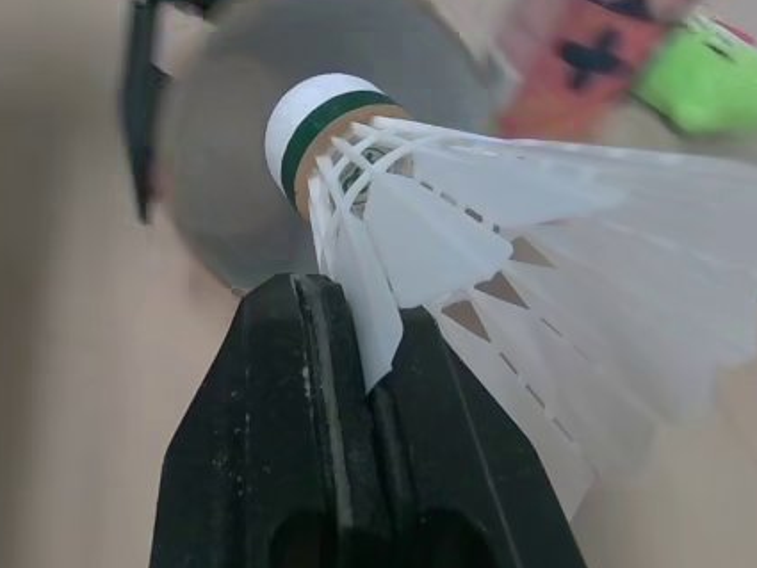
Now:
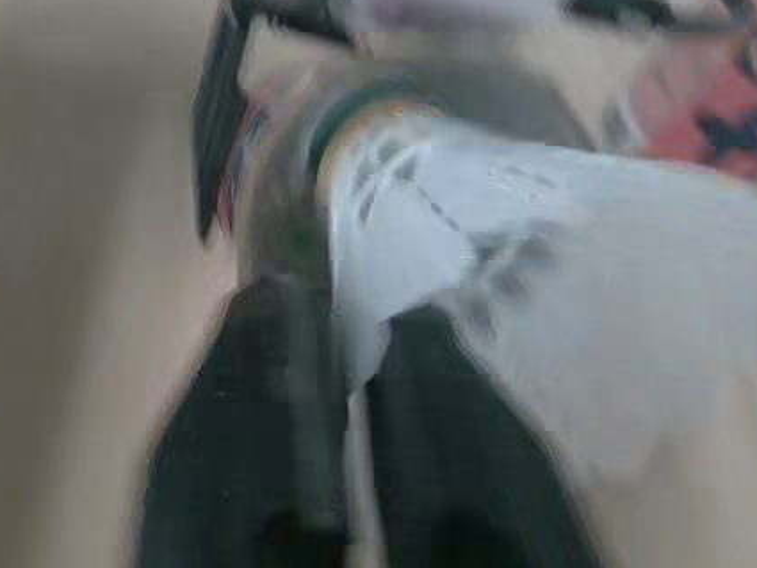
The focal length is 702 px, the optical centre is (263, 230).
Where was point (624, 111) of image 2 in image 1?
[495, 53]
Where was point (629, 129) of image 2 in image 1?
[503, 69]
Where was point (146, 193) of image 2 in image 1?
[66, 194]
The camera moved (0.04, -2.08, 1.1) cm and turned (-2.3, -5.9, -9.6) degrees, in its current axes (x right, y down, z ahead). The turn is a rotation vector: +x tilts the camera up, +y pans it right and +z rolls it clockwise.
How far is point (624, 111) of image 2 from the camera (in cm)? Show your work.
Match in image 1: (495, 53)
Lens distortion: small
Without the rotation = (495, 53) rotated by (2.3, 5.9, 9.6) degrees = (612, 64)
Parallax in y = 64 - 111 = -47 px
Pixels from centre = 64 - 230 = -166 px
Depth = (focal length * move down - pixels from centre * move ahead) / parallax = (702 * (-2.08) - (-166) * 1.1) / (-47) = (-1460.16 - (-182.6)) / (-47) = -1277.56 / (-47) = 27.2 cm
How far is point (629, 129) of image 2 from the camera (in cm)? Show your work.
Match in image 1: (503, 69)
Lens distortion: small
Without the rotation = (503, 69) rotated by (2.3, 5.9, 9.6) degrees = (617, 82)
Parallax in y = 82 - 129 = -47 px
Pixels from centre = 82 - 230 = -148 px
Depth = (focal length * move down - pixels from centre * move ahead) / parallax = (702 * (-2.08) - (-148) * 1.1) / (-47) = (-1460.16 - (-162.8)) / (-47) = -1297.36 / (-47) = 27.6 cm
